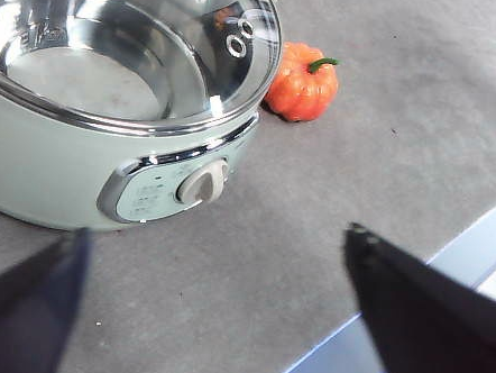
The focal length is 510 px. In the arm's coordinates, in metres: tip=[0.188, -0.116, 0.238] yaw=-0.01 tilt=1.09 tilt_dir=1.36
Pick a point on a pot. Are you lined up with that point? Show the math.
Pot: at (20, 148)
Going straight down, the gripper lands: below the image
Offset right in the image: about -0.068 m
Offset up in the image: about 0.114 m
Image right, in the arm's axes = (cos(yaw), sin(yaw)) = (cos(-0.01), sin(-0.01)) = (1.000, -0.010)
Image up, in the arm's axes = (-sin(yaw), cos(yaw)) = (0.010, 1.000)
Move = offset right * image right + offset up * image up = -0.068 * (1.000, -0.010) + 0.114 * (0.010, 1.000) = (-0.067, 0.115) m
Target = tip + move = (0.188, -0.116) + (-0.067, 0.115) = (0.121, -0.001) m
Length of the move = sqrt((-0.067)^2 + 0.115^2) = 0.133 m
Lined up (within 0.02 m)? 0.133 >= 0.02, so no
